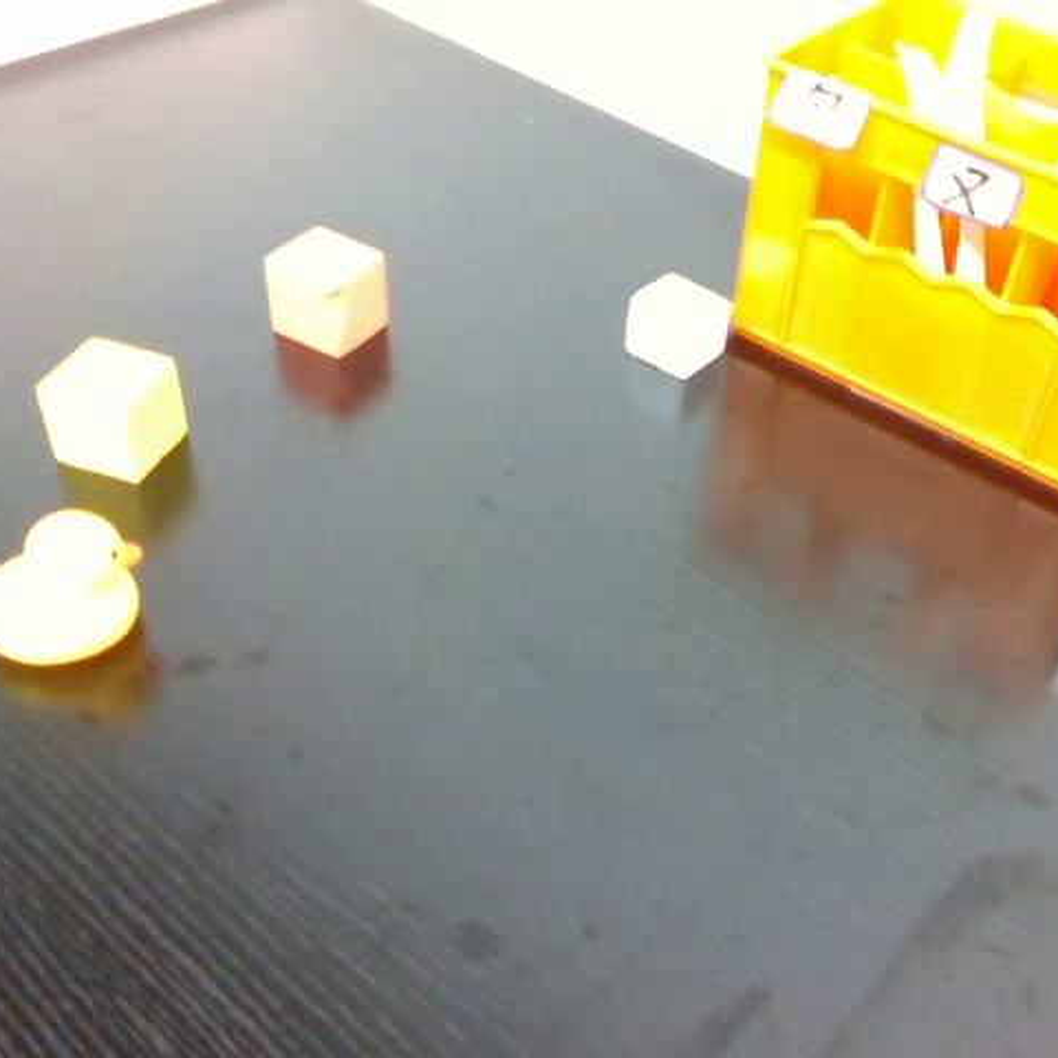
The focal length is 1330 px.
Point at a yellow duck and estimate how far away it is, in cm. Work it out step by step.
Location: (62, 589)
Endpoints: (63, 510), (63, 666)
Apparent size = 666 - 510 = 156 px
True size ≈ 5.1 cm
Distance from the camera = focal length · true size / apparent size = 1330 · 5.1 / 156 = 43.5 cm
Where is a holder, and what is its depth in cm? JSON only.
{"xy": [957, 331], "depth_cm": 56.0}
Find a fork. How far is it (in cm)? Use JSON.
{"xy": [951, 67], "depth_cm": 55.9}
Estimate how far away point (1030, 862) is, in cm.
43.5
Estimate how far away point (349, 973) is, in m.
0.377
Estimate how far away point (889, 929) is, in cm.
41.0
